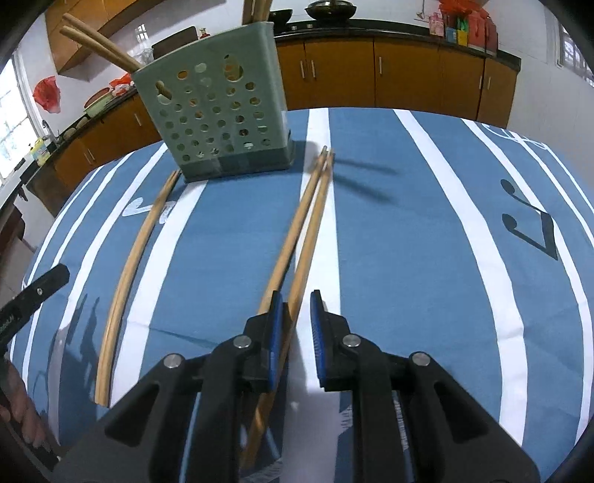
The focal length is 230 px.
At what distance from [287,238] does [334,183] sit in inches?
2.86

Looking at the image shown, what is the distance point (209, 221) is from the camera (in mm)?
187

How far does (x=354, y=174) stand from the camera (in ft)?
0.648

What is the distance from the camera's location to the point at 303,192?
191 mm

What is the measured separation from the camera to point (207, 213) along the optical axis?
19.4 centimetres

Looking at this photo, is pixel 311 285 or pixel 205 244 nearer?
pixel 311 285

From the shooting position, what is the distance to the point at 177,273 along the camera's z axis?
15.8cm

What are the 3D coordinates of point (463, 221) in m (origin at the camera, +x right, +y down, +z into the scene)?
(0.135, -0.016, 0.147)

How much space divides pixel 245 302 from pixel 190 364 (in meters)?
0.070

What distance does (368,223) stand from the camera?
16.1cm

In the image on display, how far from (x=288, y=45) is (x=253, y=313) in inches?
51.14

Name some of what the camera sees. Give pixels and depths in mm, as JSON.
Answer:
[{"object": "grey-green perforated utensil holder", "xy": [223, 123], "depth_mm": 178}]

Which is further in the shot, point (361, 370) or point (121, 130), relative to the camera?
point (121, 130)

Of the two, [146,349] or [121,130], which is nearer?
[146,349]

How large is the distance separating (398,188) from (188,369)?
19.4 centimetres

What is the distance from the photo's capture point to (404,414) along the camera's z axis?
54mm

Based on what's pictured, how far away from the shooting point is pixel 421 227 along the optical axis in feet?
0.496

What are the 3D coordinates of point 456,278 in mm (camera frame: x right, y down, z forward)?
(105, 24, 122)
